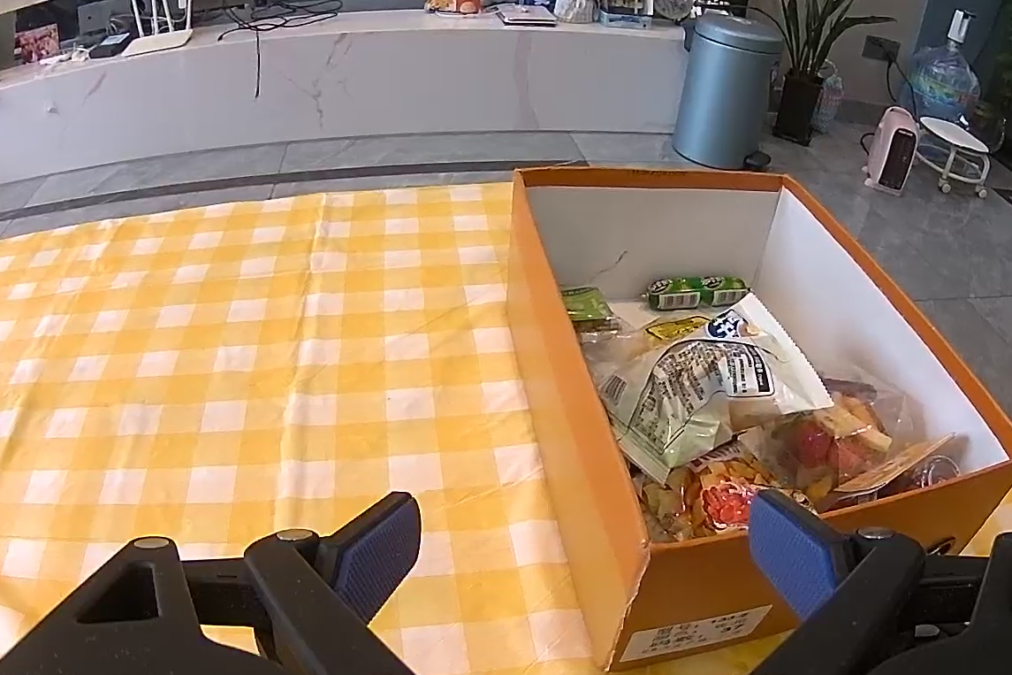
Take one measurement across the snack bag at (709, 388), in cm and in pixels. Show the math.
Actual size ≈ 5.3 cm
Opposite edges: (686, 336), (731, 436)
Size in pixels = sqrt((731 - 686)^2 + (436 - 336)^2) = 110 px
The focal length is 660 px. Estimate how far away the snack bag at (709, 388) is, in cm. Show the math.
Distance = focal length * actual size / size in pixels = 660 * 5.3 / 110 = 31.8 cm
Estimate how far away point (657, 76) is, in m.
1.675
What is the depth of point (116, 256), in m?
0.472
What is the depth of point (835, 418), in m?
0.337
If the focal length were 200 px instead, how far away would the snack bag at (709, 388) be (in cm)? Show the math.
Distance = focal length * actual size / size in pixels = 200 * 5.3 / 110 = 9.6 cm
